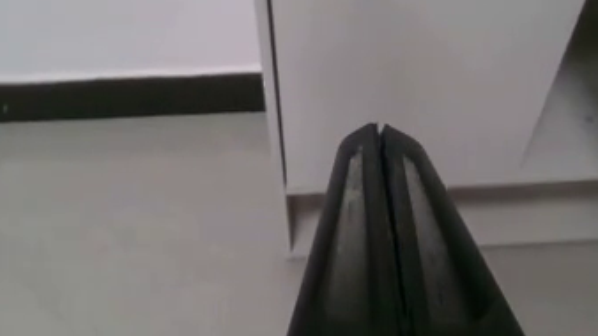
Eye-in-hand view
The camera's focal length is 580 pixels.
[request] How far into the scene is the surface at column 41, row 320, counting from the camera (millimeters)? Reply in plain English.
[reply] Measured from the camera, the surface at column 41, row 320 is 565 mm away.
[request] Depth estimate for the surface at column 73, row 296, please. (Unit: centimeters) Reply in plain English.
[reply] The distance between the lens and the surface at column 73, row 296 is 57.8 cm.
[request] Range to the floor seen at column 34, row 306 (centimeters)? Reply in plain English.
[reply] The floor seen at column 34, row 306 is at a depth of 57.4 cm.
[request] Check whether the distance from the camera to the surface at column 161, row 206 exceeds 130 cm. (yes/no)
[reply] no
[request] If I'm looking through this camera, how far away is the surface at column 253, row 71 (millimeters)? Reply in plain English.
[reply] Seen from the camera, the surface at column 253, row 71 lies at a depth of 670 mm.
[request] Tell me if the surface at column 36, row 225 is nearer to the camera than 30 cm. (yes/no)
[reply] no
